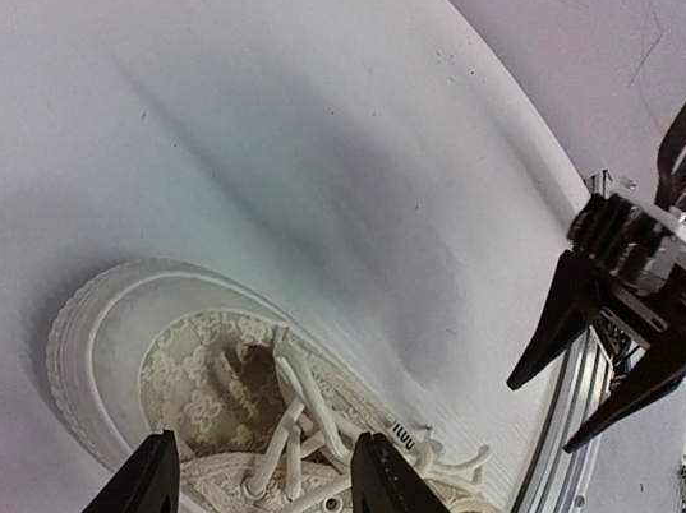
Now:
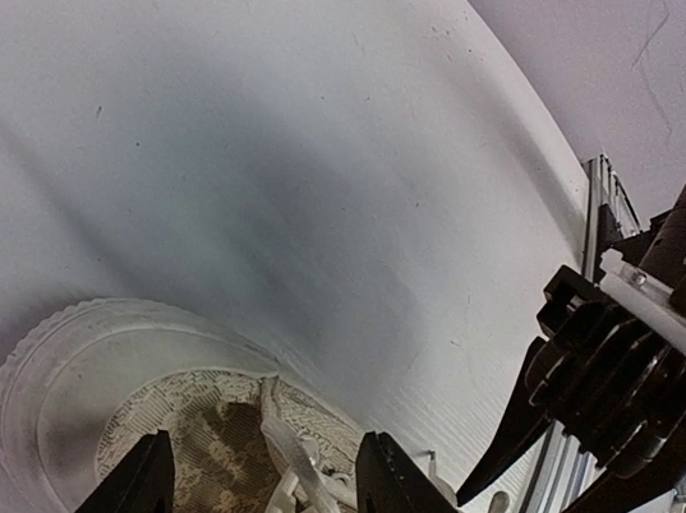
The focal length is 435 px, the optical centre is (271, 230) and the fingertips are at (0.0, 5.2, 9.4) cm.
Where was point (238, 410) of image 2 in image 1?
[254, 356]
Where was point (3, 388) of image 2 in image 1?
[62, 323]
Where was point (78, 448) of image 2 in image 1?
[124, 366]
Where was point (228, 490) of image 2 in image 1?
[243, 425]
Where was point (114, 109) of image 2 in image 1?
[156, 114]
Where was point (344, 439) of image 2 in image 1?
[343, 385]
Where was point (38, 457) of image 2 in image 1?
[90, 373]
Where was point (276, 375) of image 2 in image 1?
[287, 326]
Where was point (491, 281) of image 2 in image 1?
[487, 280]
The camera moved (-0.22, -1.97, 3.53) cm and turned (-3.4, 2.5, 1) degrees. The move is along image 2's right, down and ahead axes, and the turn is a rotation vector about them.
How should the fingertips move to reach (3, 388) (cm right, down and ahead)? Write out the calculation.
Match in image 1: (62, 323)
Lens distortion: too large to triangulate
Depth ≈ 10.2 cm
Right of the camera ≈ -7.6 cm
Down from the camera ≈ 4.5 cm
From the fingertips = (right, down, depth) − fingertips = (-7.6, 4.5, 10.2) − (0.0, 5.2, 9.4) = (-7.6, -0.7, 0.8) cm
Would closing now pinch that exact spot? no
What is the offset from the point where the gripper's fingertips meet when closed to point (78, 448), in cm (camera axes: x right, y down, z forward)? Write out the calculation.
Match in image 1: (124, 366)
Lens distortion: too large to triangulate
Depth ≈ 9.5 cm
Right of the camera ≈ -5.0 cm
Down from the camera ≈ 5.6 cm
From the fingertips = (right, down, depth) − fingertips = (-5.0, 5.6, 9.5) − (0.0, 5.2, 9.4) = (-5.0, 0.4, 0.1) cm
Would closing now pinch that exact spot? maybe
